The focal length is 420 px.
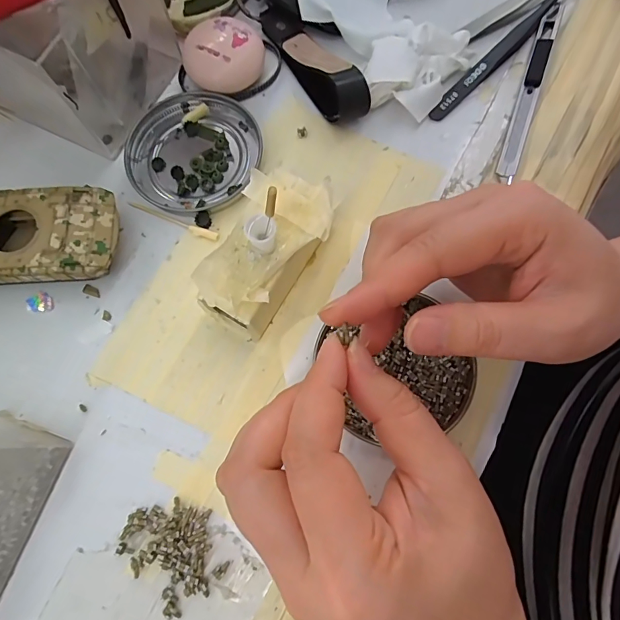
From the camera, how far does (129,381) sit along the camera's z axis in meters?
0.224

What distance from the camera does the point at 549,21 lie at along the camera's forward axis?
10.68 inches

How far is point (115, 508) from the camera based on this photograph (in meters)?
0.206

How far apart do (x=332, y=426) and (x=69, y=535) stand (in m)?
0.165

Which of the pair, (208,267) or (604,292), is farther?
(208,267)

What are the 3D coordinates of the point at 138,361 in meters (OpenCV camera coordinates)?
(-0.092, 0.028, 0.227)

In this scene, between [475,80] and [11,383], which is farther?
[475,80]

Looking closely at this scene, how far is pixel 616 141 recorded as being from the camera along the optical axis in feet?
0.837

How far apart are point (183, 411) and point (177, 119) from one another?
0.590 ft

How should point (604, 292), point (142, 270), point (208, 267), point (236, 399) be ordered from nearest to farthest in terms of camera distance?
point (604, 292), point (208, 267), point (236, 399), point (142, 270)

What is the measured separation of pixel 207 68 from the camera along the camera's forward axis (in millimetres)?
257

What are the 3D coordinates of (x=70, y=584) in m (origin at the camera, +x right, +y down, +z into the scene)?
(-0.114, 0.131, 0.198)

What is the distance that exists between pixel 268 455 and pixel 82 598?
0.479ft

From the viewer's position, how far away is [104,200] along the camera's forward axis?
0.232 m

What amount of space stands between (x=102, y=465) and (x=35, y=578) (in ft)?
0.188

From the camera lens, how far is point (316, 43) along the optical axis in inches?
10.71

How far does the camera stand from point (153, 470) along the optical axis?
0.689 feet

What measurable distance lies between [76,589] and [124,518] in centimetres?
3.7

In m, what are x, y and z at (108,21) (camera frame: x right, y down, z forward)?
(-0.101, -0.144, 0.218)

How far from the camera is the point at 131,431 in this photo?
0.217m

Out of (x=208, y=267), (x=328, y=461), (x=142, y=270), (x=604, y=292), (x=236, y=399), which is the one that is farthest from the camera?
(x=142, y=270)

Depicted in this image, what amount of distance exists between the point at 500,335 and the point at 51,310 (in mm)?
231

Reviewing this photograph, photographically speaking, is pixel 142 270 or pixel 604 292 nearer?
pixel 604 292
